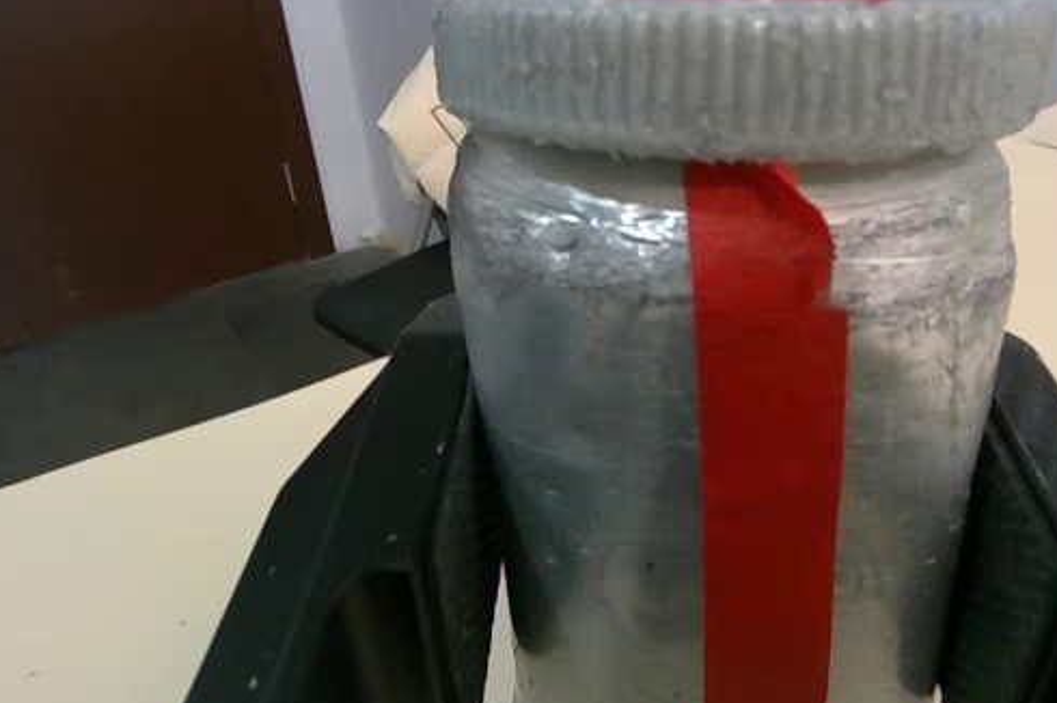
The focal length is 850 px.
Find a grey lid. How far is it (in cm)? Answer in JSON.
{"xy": [559, 52], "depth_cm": 5.6}
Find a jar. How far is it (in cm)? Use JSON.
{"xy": [598, 74], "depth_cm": 5.5}
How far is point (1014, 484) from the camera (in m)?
0.06
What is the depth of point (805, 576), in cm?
6.1
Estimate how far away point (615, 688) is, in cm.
6.8
